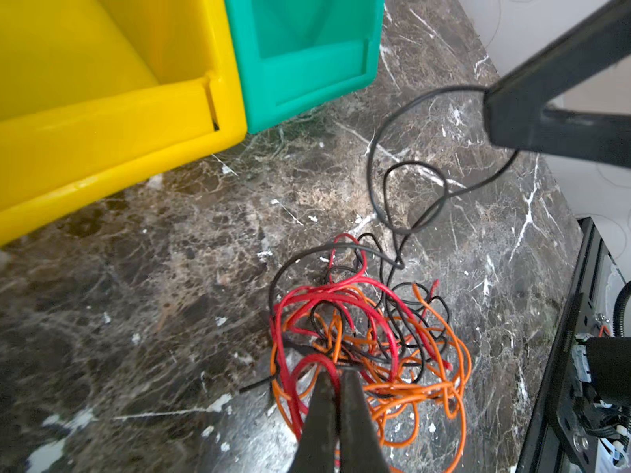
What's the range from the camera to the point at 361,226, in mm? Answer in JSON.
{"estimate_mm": 193}
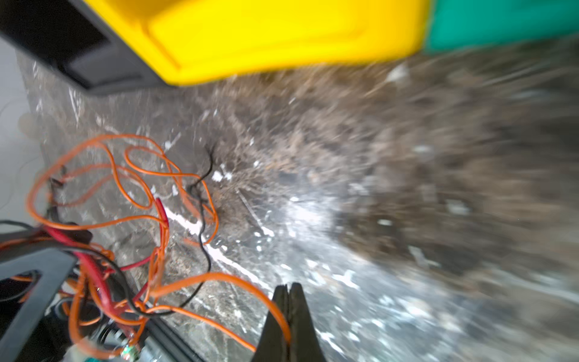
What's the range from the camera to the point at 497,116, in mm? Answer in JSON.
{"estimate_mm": 74}
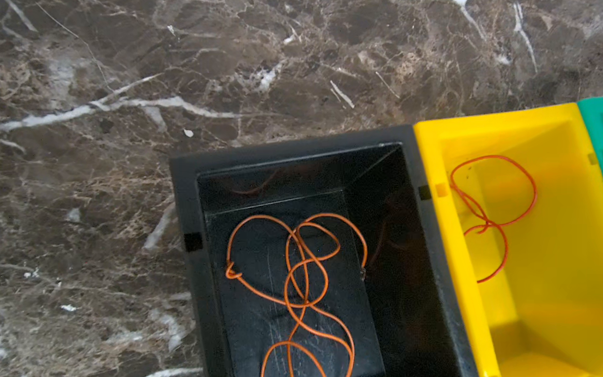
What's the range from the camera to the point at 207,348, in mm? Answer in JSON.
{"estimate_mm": 117}
